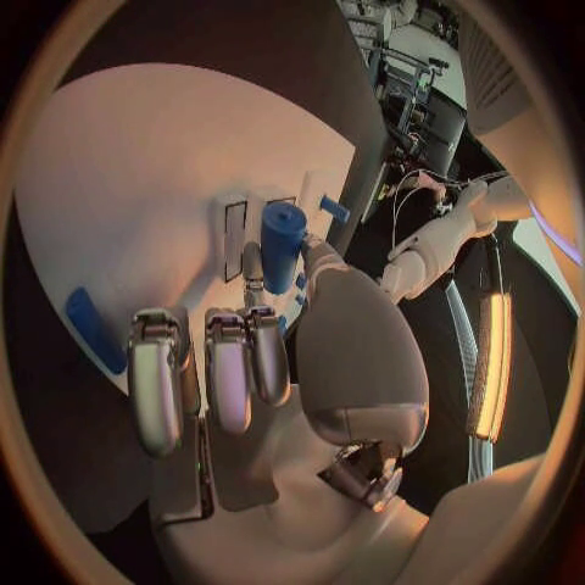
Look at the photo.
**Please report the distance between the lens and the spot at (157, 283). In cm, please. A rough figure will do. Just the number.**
9

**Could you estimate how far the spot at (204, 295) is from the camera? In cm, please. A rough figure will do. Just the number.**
13

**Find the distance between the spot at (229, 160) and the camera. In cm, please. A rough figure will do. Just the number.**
9

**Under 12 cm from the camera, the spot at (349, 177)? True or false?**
False.

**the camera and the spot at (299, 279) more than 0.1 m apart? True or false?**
True.

